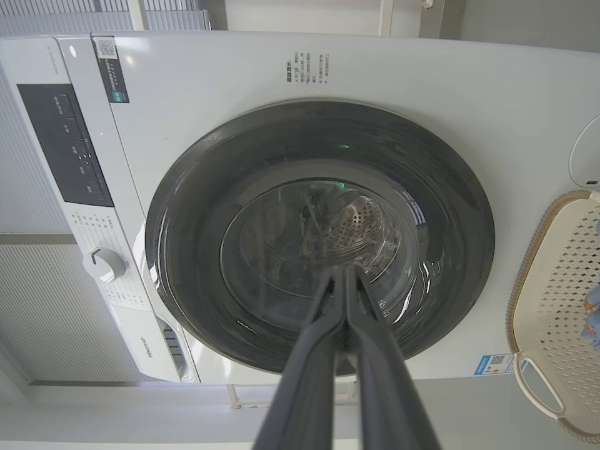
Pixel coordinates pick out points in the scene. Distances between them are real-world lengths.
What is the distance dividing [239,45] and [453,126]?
252 millimetres

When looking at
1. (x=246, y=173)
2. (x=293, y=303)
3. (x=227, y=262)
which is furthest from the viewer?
(x=293, y=303)

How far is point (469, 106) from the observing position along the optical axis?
332mm

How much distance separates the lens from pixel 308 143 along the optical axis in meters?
0.34

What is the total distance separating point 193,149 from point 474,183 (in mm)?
322

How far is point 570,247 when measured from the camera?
396mm

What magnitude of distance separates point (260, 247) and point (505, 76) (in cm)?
38.4

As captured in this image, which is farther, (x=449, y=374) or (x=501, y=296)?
(x=449, y=374)

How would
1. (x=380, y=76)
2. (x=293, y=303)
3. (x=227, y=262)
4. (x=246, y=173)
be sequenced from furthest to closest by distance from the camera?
(x=293, y=303) → (x=227, y=262) → (x=246, y=173) → (x=380, y=76)

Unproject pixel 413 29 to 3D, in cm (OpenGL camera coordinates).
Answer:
(40.3, 70.0, -105.1)

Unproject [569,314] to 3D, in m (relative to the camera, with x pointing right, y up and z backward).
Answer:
(0.427, -0.143, -0.442)

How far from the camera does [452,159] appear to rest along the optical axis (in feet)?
1.08

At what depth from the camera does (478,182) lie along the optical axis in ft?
1.13

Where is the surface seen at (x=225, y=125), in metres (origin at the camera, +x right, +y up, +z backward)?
(-0.078, 0.107, -0.344)

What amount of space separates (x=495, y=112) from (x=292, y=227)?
11.99 inches

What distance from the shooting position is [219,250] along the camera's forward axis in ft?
1.48

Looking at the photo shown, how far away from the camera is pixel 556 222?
38.3cm

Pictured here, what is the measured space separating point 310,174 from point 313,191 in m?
0.05

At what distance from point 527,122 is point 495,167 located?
0.06 meters

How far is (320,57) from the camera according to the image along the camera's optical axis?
0.32 metres

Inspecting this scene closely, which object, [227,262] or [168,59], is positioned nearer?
[168,59]

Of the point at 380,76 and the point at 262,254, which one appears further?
the point at 262,254

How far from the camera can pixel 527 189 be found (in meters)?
0.38
